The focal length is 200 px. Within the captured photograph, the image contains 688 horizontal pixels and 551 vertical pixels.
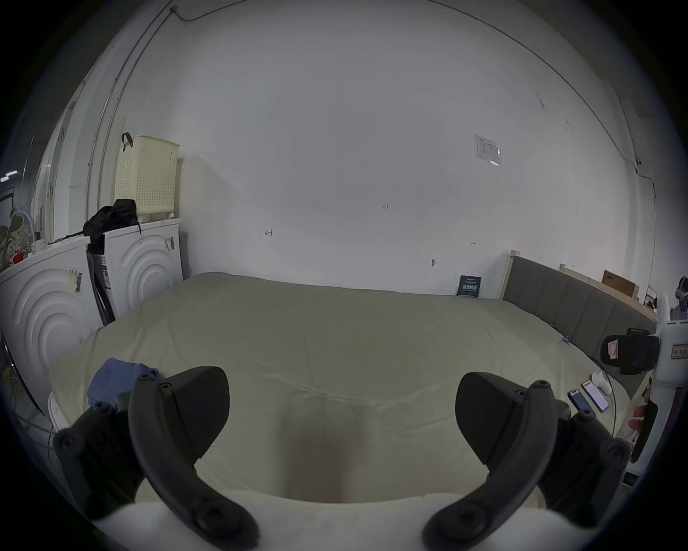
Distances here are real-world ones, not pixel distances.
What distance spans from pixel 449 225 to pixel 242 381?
1230 millimetres

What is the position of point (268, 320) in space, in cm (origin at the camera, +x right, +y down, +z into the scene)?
(-27.1, 15.8, 68.1)

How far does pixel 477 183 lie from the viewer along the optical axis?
1000 mm

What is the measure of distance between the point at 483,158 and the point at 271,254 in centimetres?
145.8

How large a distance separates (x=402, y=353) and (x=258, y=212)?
101.7 cm

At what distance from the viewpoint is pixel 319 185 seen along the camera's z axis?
40.11 inches

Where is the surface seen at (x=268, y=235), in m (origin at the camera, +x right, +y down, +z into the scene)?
(-0.433, -0.232, 1.097)

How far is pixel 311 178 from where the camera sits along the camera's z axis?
3.305 feet

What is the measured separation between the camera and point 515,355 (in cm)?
52.5

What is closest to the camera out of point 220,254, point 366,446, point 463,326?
point 366,446

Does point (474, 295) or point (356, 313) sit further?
point (474, 295)

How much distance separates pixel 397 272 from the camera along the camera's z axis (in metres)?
1.160

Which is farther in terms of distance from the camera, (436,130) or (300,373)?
(436,130)

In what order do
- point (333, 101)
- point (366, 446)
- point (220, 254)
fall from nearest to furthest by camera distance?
point (366, 446) → point (333, 101) → point (220, 254)

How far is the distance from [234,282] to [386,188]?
0.973 metres

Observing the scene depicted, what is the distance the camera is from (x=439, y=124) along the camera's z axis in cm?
89.8

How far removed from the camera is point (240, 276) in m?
1.128

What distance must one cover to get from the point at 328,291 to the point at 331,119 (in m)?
0.952

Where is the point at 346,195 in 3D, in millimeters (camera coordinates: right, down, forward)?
(10, -434, 1037)

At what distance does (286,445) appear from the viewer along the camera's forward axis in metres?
0.270

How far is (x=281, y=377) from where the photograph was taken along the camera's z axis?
1.428 ft

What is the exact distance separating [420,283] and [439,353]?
659 mm
